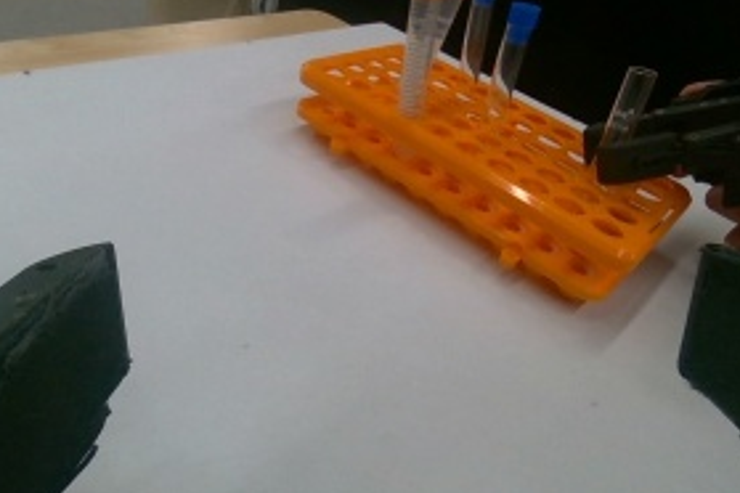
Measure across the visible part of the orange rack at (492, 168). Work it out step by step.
Physical size ≈ 24.2 cm
Opposite edges: (306, 64), (646, 255)
Size in the image = √((646 − 306)² + (255 − 64)²) = 390 px
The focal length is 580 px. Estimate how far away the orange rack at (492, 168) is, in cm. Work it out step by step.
Depth = focal length × physical size / size in the image = 580 × 24.2 / 390 = 36.0 cm
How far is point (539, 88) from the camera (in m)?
1.170
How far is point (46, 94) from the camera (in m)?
0.386
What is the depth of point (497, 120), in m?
0.381
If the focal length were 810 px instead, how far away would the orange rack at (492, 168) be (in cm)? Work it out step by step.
Depth = focal length × physical size / size in the image = 810 × 24.2 / 390 = 50.3 cm
